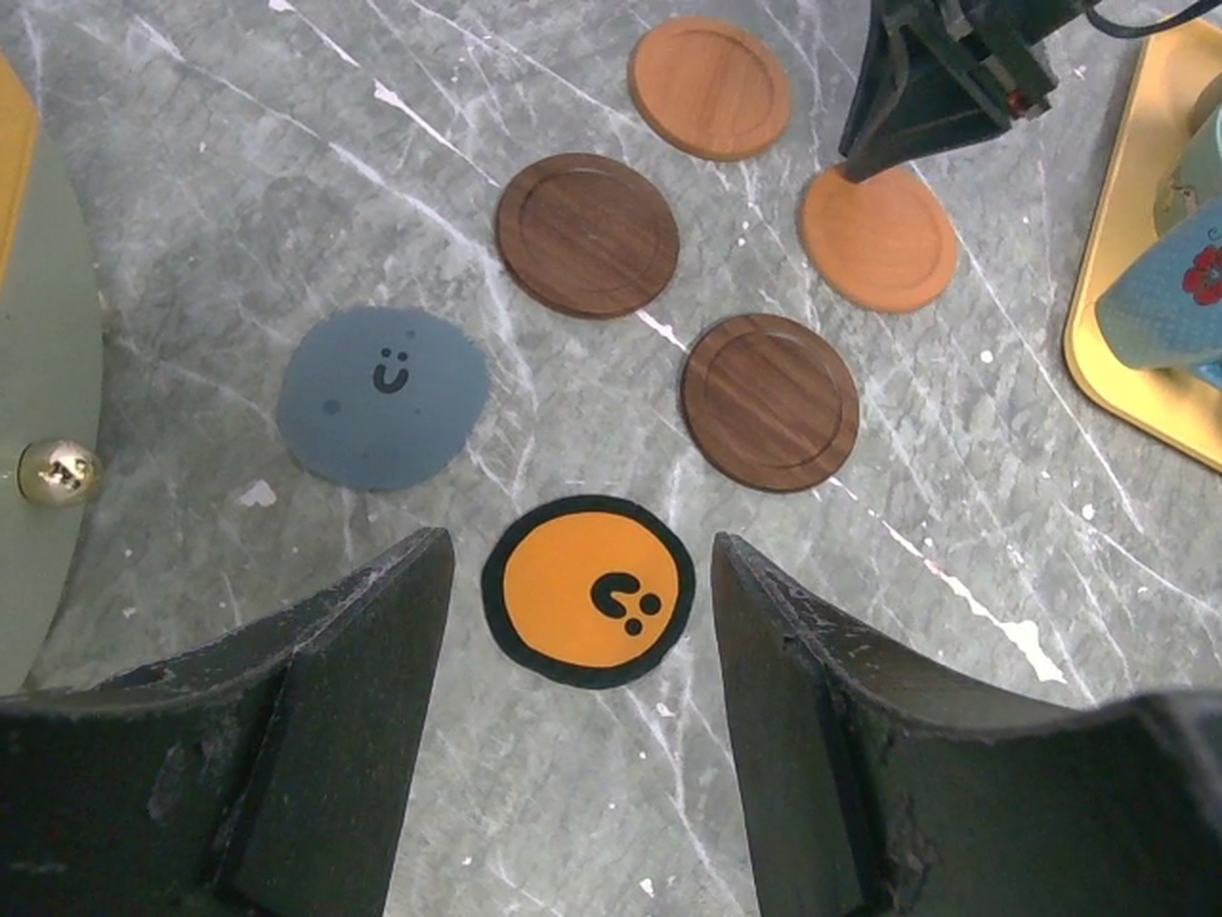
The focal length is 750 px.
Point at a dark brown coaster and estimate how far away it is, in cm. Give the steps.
Position in the image: (587, 234)
Edges: (505, 195), (669, 277)
Apparent size = √((669 - 505)² + (277 - 195)²) = 183 px
Actual size ≈ 8.8 cm
Distance = focal length × actual size / apparent size = 750 × 8.8 / 183 = 36.1 cm
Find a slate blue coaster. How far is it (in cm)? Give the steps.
Position in the image: (384, 392)
Edges: (337, 482), (423, 311)
Apparent size = √((423 - 337)² + (482 - 311)²) = 191 px
Actual size ≈ 8.6 cm
Distance = focal length × actual size / apparent size = 750 × 8.6 / 191 = 33.8 cm
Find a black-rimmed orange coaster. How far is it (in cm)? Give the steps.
Position in the image: (587, 583)
Edges: (496, 543), (681, 635)
Apparent size = √((681 - 496)² + (635 - 543)²) = 207 px
Actual size ≈ 8.9 cm
Distance = focal length × actual size / apparent size = 750 × 8.9 / 207 = 32.2 cm
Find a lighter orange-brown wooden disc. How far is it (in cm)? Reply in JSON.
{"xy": [881, 243], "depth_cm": 39.6}
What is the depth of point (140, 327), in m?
0.314
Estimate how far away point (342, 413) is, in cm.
32.1
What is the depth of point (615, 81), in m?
0.397
